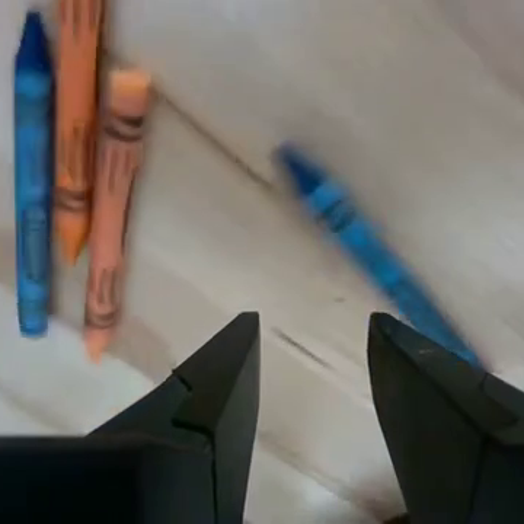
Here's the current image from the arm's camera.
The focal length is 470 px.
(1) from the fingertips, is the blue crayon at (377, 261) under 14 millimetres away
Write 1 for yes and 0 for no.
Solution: 0
